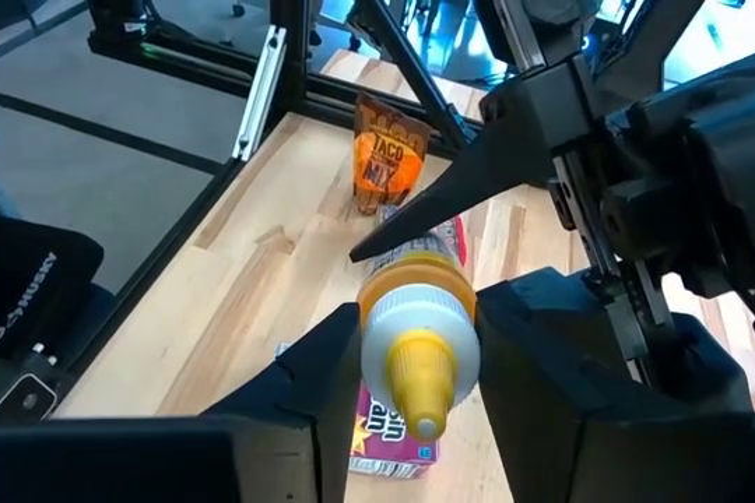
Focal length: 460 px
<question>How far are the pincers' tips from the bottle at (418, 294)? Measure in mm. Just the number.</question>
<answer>10</answer>
